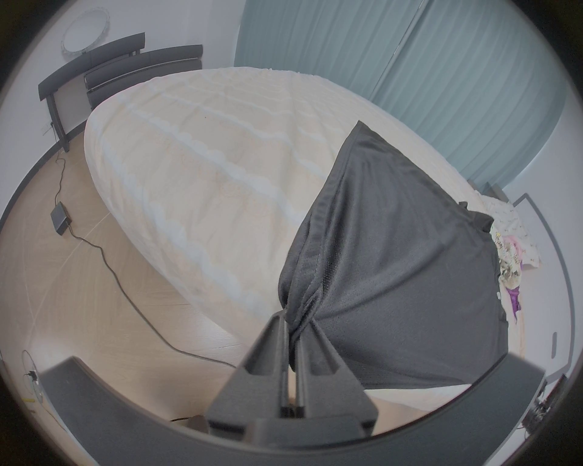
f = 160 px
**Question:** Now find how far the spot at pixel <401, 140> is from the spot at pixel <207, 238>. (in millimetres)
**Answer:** About 635 millimetres

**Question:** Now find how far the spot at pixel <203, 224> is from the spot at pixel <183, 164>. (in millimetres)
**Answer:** About 71 millimetres

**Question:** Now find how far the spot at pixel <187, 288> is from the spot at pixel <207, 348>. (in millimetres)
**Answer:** About 387 millimetres

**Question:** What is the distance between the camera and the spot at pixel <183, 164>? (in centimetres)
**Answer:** About 12.3 centimetres

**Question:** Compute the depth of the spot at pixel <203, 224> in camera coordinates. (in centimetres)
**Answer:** About 10.5 centimetres

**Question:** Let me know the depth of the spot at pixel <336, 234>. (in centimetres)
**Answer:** About 13.1 centimetres

